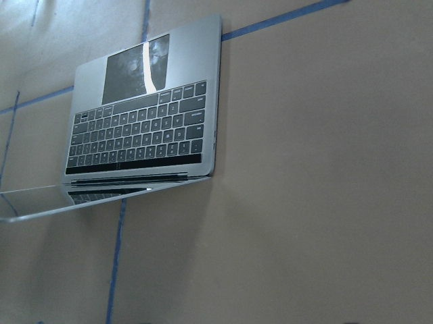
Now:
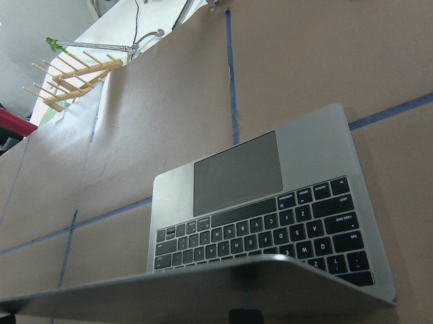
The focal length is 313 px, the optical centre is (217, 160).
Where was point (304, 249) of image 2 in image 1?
[167, 135]
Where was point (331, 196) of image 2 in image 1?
[193, 96]
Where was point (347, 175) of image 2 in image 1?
[207, 79]
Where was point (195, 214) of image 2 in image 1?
[103, 103]
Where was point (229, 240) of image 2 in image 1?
[122, 125]
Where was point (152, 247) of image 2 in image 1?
[70, 127]
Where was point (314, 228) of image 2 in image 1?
[177, 120]
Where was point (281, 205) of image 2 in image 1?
[161, 100]
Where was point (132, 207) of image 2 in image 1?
[61, 93]
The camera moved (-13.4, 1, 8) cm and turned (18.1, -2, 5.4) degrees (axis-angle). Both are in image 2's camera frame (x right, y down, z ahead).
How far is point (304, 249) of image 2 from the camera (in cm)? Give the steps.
Same point in image 1: (167, 135)
Lens distortion: small
Corrected for the turn = (167, 135) rotated by (-18.1, 2, -5.4) degrees = (180, 240)
Shift in x = 180 - 304 = -124 px
Pixels from centre = 180 - 217 = -37 px
Depth = (focal length · move right - pixels from centre · move ahead) / shift = (313 · (-13.4) - (-37) · 8) / (-124) = (-4194.2 - (-296)) / (-124) = -3898.2 / (-124) = 31.4 cm
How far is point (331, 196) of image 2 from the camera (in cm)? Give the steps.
Same point in image 1: (193, 96)
Lens distortion: small
Corrected for the turn = (193, 96) rotated by (-18.1, 2, -5.4) degrees = (203, 198)
Shift in x = 203 - 331 = -128 px
Pixels from centre = 203 - 217 = -14 px
Depth = (focal length · move right - pixels from centre · move ahead) / shift = (313 · (-13.4) - (-14) · 8) / (-128) = (-4194.2 - (-112)) / (-128) = -4082.2 / (-128) = 31.9 cm
